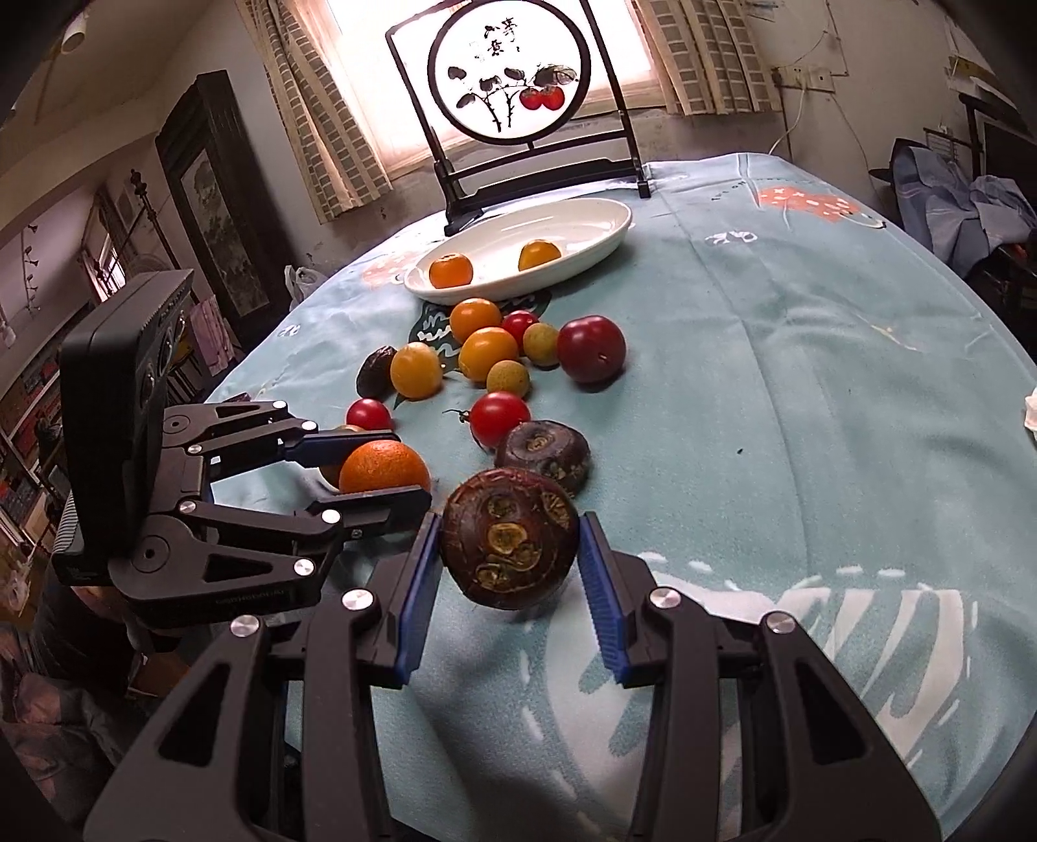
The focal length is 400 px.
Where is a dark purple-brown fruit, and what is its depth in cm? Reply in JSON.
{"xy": [509, 539], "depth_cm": 10.8}
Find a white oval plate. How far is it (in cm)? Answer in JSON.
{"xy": [588, 229], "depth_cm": 42.0}
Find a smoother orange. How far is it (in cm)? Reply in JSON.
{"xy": [376, 466], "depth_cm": 17.6}
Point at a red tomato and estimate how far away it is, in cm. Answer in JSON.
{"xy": [369, 413], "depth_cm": 24.2}
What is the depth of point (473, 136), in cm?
58.9
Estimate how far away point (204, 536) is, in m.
0.114
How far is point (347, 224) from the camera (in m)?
1.429
